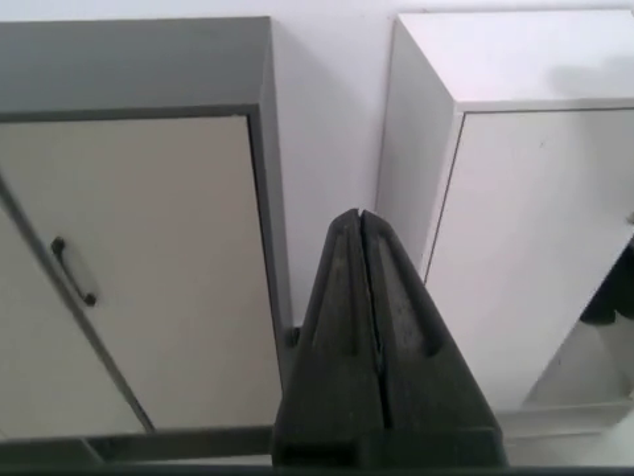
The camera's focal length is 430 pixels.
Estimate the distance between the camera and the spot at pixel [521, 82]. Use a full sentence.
The camera is separated from the spot at pixel [521, 82] by 43.0 centimetres.
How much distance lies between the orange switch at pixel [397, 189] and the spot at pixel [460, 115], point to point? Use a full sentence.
The camera can't see the orange switch from here.
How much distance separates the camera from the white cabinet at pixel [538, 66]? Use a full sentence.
Measured from the camera, the white cabinet at pixel [538, 66] is 45.5 centimetres away.
